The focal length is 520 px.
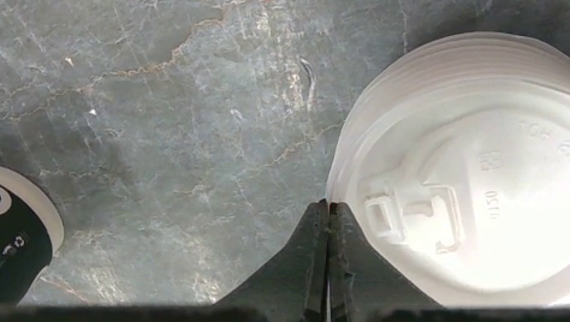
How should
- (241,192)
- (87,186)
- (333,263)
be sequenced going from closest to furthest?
1. (333,263)
2. (241,192)
3. (87,186)

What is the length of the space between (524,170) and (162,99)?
0.147m

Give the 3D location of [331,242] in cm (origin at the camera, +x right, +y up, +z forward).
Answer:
(1.0, -1.7, 11.1)

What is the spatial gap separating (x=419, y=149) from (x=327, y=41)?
0.063 meters

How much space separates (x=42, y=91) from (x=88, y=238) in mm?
86

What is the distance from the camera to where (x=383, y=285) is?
85 mm

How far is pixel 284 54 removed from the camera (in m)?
0.193

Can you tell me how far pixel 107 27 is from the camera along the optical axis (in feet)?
0.695

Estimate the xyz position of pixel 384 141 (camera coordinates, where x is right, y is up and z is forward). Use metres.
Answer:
(0.028, 0.005, 0.141)

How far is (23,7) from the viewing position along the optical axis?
220 millimetres

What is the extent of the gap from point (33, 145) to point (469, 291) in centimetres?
21.2

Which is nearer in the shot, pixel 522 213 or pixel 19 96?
pixel 522 213

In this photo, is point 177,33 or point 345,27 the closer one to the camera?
point 345,27

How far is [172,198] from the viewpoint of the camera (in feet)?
0.827

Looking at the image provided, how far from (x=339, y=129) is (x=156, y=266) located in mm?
137

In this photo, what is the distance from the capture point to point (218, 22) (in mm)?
195

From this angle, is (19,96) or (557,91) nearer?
(557,91)

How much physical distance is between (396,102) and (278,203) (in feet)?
0.352

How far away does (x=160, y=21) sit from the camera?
0.665 feet

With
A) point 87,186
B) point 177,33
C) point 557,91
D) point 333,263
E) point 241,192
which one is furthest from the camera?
point 87,186

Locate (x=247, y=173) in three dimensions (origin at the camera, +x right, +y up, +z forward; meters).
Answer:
(-0.016, -0.005, 0.229)

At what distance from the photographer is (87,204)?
274 mm

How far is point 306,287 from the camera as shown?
8.5 centimetres
